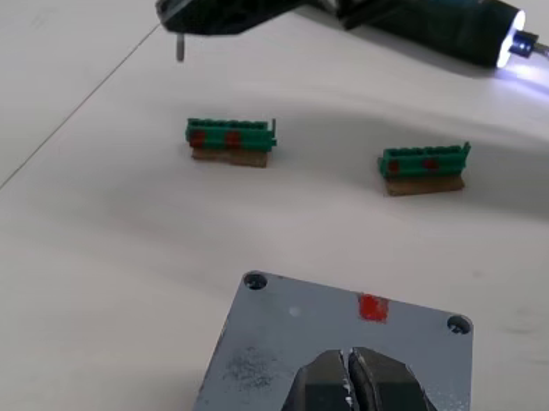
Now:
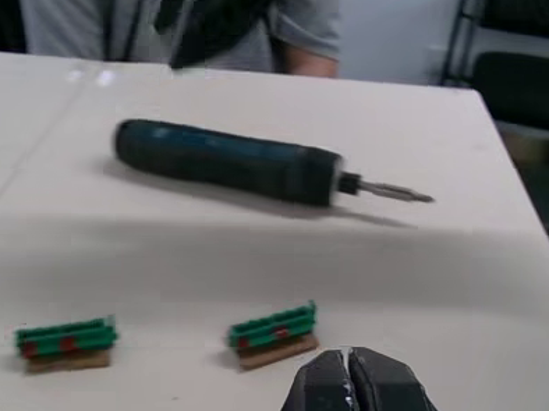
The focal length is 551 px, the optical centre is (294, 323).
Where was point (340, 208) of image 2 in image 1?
[507, 71]
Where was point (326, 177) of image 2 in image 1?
[500, 35]
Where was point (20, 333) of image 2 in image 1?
[191, 121]
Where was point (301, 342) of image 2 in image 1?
[448, 181]
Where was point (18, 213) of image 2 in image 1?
hidden
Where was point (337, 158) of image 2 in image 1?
[516, 14]
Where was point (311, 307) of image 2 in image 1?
[465, 147]
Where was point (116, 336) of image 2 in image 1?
[275, 142]
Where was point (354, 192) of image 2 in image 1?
[526, 55]
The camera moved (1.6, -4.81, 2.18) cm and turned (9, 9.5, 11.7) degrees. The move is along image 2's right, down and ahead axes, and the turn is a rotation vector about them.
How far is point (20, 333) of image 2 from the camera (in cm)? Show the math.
In image 1: (191, 121)
Lens distortion: small
With the camera's turn undone = (191, 121) rotated by (-9, -9.5, -11.7) degrees = (68, 241)
Shift in y = 241 − 333 = -92 px
Pixels from centre = 241 − 323 = -82 px
Depth = (focal length × move down − pixels from centre × move ahead) / shift = (551 × (-4.81) − (-82) × 2.18) / (-92) = (-2650.31 − (-178.76)) / (-92) = -2471.55 / (-92) = 26.9 cm
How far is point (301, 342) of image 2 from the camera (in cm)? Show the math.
In image 1: (448, 181)
Lens distortion: small
With the camera's turn undone = (448, 181) rotated by (-9, -9.5, -11.7) degrees = (329, 255)
Shift in y = 255 − 342 = -87 px
Pixels from centre = 255 − 323 = -68 px
Depth = (focal length × move down − pixels from centre × move ahead) / shift = (551 × (-4.81) − (-68) × 2.18) / (-87) = (-2650.31 − (-148.24)) / (-87) = -2502.07 / (-87) = 28.8 cm
